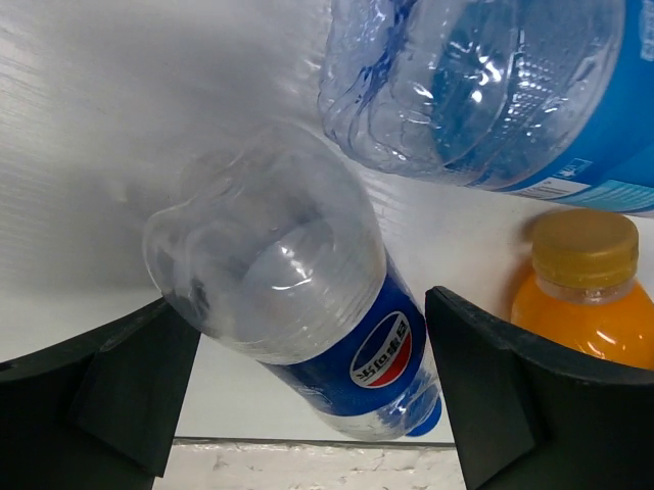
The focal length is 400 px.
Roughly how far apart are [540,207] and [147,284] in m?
0.17

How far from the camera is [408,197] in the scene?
0.524 feet

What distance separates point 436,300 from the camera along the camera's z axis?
138 millimetres

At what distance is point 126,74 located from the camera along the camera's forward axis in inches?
4.19

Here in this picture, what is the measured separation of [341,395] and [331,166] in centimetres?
7.5

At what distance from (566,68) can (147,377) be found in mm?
129

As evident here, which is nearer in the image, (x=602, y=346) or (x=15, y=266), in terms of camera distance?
(x=15, y=266)

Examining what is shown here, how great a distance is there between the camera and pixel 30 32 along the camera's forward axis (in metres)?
0.10

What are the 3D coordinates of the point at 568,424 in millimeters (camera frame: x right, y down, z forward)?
(38, 27, 63)

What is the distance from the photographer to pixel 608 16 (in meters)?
0.09

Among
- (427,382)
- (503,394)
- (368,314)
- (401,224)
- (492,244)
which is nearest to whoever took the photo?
(503,394)

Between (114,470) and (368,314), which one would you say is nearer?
(114,470)

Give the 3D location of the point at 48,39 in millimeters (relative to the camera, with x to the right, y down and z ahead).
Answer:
(-69, -52, 98)

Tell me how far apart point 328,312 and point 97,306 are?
92mm

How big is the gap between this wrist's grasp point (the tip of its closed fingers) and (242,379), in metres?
0.07

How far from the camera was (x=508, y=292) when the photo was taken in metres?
0.22

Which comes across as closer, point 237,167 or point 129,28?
point 129,28

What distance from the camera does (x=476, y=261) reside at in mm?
195

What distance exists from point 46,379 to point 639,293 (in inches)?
8.43

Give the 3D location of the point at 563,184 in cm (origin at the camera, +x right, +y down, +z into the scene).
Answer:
(6.3, -1.8, 10.6)

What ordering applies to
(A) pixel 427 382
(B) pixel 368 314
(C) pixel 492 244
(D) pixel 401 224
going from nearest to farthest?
(B) pixel 368 314
(A) pixel 427 382
(D) pixel 401 224
(C) pixel 492 244

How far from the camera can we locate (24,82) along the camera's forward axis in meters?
0.10

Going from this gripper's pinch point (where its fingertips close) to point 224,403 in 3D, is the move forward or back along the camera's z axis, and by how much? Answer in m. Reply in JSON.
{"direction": "forward", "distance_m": 0.047}

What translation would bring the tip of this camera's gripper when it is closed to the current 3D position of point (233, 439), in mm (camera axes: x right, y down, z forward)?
(-47, 88, 69)

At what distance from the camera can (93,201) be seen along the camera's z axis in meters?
0.12

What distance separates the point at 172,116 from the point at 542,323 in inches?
6.62

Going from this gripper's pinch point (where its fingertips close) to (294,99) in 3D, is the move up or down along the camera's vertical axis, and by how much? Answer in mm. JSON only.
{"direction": "up", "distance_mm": 63}
